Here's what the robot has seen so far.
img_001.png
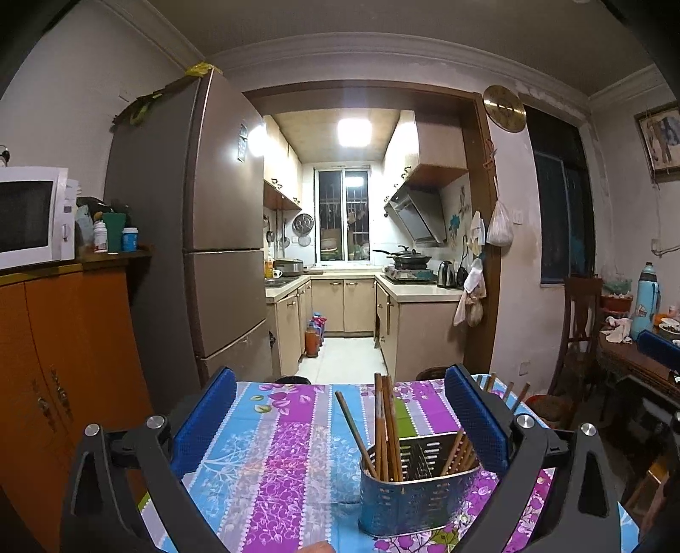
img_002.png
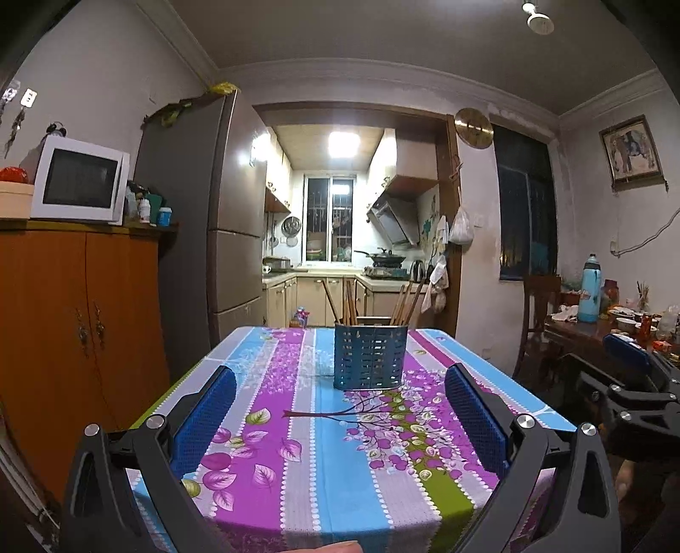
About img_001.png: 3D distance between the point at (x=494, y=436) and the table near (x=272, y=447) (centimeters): 47.7
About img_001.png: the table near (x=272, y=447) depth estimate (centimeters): 42.7
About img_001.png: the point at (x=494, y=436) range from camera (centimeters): 6.5
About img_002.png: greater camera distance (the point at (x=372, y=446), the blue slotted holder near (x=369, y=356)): blue slotted holder near (x=369, y=356)
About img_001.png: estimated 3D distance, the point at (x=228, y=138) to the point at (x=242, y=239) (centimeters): 42.6
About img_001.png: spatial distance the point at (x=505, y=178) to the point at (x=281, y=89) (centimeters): 145.4
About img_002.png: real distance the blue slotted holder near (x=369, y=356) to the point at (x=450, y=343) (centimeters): 44.5
